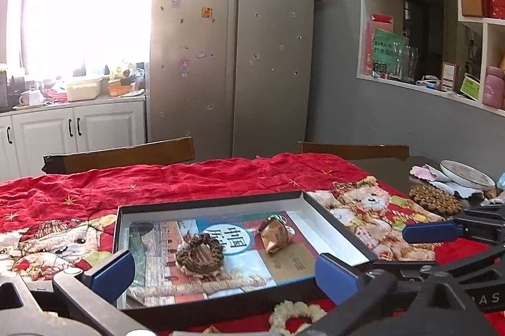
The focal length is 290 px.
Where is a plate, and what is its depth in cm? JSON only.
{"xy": [467, 172], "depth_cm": 70.5}
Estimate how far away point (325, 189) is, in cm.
60.1
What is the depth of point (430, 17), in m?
1.876
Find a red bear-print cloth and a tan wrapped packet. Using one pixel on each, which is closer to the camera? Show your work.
Red bear-print cloth: pixel (153, 181), depth: about 60.0 cm
Tan wrapped packet: pixel (274, 236), depth: about 39.4 cm
Compare the depths: 39.4 < 60.0
Answer: tan wrapped packet
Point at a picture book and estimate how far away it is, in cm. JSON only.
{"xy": [160, 247], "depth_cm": 39.7}
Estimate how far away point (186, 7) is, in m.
1.245
